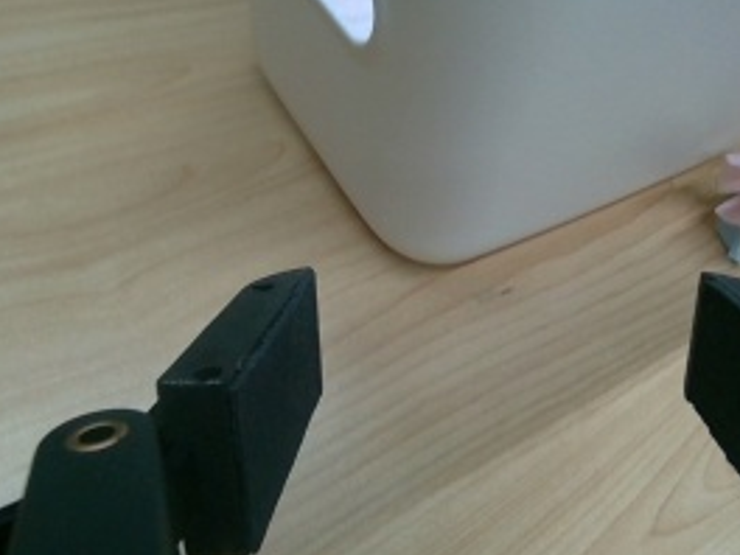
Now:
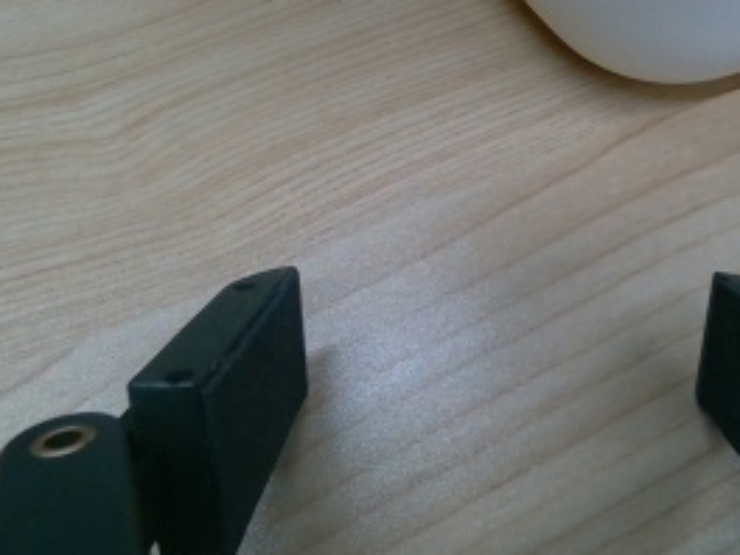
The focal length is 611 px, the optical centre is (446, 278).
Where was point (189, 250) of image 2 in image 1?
[170, 361]
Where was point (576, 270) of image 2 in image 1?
[385, 366]
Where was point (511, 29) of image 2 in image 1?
[351, 222]
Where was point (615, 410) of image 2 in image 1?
[403, 437]
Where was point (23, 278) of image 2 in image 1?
[69, 381]
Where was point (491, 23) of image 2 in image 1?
[339, 218]
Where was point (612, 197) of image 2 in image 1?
[405, 325]
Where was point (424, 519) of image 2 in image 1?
[310, 496]
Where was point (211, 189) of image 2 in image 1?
[179, 324]
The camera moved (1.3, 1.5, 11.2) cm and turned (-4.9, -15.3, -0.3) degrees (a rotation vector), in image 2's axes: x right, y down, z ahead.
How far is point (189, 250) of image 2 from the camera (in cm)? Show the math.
In image 1: (170, 361)
Lens distortion: small
With the camera's turn undone = (170, 361) rotated by (4.9, 15.3, 0.3) degrees = (350, 303)
Parallax in x = 350 - 189 = 161 px
Pixels from centre = 350 - 446 = -96 px
Depth = (focal length * move right - pixels from centre * move ahead) / parallax = (611 * 1.3 - (-96) * 11.2) / 161 = (794.3 - (-1075.2)) / 161 = 1869.5 / 161 = 11.6 cm
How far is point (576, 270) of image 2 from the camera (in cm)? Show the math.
In image 1: (385, 366)
Lens distortion: small
With the camera's turn undone = (385, 366) rotated by (4.9, 15.3, 0.3) degrees = (549, 314)
Parallax in y = 314 - 270 = 44 px
Pixels from centre = 314 - 278 = 36 px
Depth = (focal length * move down - pixels from centre * move ahead) / parallax = (611 * 1.5 - 36 * 11.2) / 44 = (916.5 - 403.2) / 44 = 513.3 / 44 = 11.7 cm
